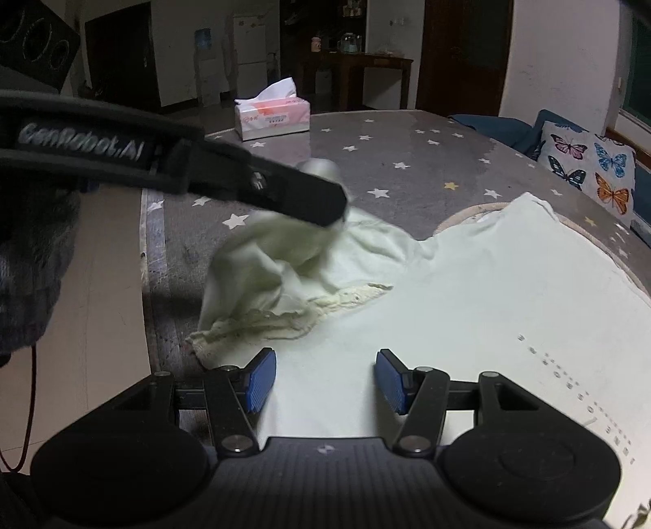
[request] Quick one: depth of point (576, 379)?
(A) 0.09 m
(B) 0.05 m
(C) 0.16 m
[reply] (C) 0.16 m
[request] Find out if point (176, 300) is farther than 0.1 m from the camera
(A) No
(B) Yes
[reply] (B) Yes
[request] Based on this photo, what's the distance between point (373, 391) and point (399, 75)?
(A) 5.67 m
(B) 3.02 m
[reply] (B) 3.02 m
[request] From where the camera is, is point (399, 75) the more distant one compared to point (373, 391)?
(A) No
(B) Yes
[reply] (B) Yes
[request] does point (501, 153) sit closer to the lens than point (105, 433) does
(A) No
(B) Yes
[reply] (A) No
